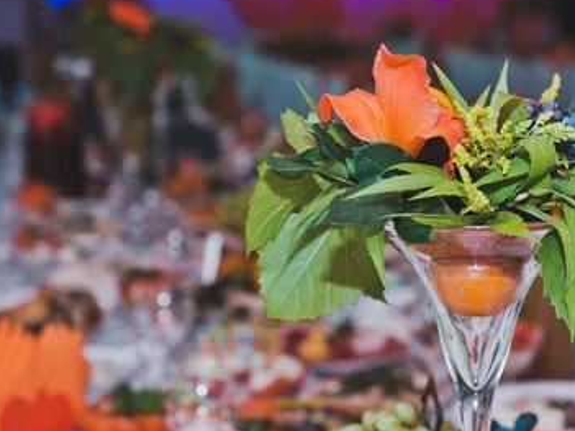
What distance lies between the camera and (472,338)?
102 cm

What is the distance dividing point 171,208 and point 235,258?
73 centimetres

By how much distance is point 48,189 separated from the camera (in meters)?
3.55

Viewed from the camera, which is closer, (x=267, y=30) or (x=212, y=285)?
(x=212, y=285)

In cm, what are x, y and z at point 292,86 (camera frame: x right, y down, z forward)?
(2, -66, 640)

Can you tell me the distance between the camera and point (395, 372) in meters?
1.81

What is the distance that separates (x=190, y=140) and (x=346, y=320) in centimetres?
200

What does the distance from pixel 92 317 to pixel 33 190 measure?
1402 mm

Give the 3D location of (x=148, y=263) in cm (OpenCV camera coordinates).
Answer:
(-29, 10, 265)

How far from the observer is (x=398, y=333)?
80.6 inches

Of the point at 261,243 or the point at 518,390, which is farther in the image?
the point at 518,390

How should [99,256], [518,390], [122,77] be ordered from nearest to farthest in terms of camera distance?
[518,390] → [99,256] → [122,77]

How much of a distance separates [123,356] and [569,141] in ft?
3.76

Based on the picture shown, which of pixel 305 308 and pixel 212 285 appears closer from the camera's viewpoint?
pixel 305 308

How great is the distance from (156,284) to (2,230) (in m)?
1.35

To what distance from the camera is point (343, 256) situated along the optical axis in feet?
3.60

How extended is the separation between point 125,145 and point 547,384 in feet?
7.81

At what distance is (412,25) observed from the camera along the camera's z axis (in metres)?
11.5

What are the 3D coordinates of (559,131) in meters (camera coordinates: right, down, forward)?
(0.21, -0.07, 0.98)

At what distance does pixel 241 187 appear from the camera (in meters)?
3.47

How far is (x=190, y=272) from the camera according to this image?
237 centimetres

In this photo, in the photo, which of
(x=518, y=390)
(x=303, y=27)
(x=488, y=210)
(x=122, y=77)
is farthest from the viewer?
(x=303, y=27)

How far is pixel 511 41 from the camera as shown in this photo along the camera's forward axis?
9259 mm
